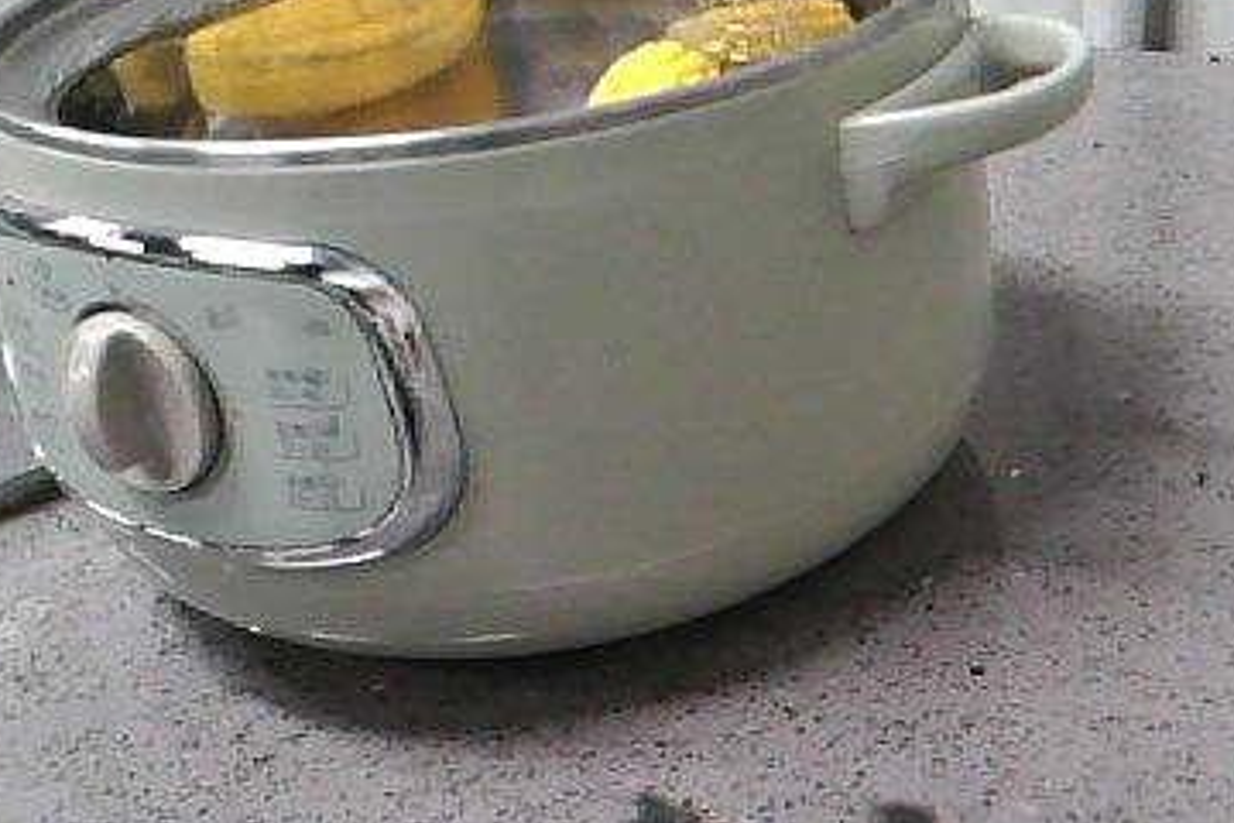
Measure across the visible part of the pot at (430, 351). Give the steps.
True span ≈ 22.3 cm
Edges: (0, 322), (984, 210)
Span in the image = √((984 - 0)² + (322 - 210)²) = 990 px
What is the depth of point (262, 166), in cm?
32.0
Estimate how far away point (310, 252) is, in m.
0.324
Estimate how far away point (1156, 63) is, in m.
0.711
